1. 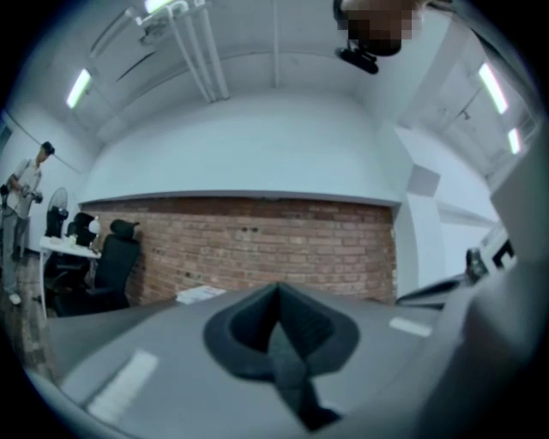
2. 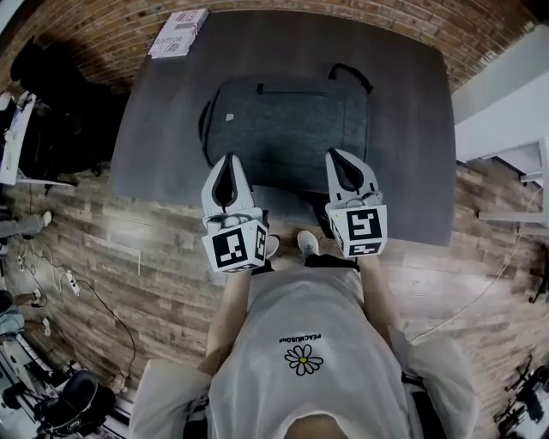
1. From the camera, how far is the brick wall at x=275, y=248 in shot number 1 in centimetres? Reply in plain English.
Measured from the camera, the brick wall at x=275, y=248 in shot number 1 is 79.2 centimetres away.
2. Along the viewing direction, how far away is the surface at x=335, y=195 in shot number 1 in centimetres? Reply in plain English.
The camera's distance to the surface at x=335, y=195 in shot number 1 comes out to 75.0 centimetres.
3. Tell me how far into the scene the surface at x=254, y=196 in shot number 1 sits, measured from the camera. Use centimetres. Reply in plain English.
The depth at the surface at x=254, y=196 in shot number 1 is 84.9 centimetres.
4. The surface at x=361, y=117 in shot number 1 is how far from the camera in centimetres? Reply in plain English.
From where the picture was taken, the surface at x=361, y=117 in shot number 1 is about 95.7 centimetres away.
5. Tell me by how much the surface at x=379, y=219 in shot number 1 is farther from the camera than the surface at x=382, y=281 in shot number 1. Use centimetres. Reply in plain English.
The difference in camera distance, the surface at x=379, y=219 in shot number 1 minus the surface at x=382, y=281 in shot number 1, is 12.9 centimetres.
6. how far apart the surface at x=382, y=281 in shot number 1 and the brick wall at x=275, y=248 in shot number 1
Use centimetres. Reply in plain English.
The distance of the surface at x=382, y=281 in shot number 1 from the brick wall at x=275, y=248 in shot number 1 is about 79.5 centimetres.
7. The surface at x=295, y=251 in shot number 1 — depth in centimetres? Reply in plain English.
From the lens, the surface at x=295, y=251 in shot number 1 is about 78.2 centimetres away.
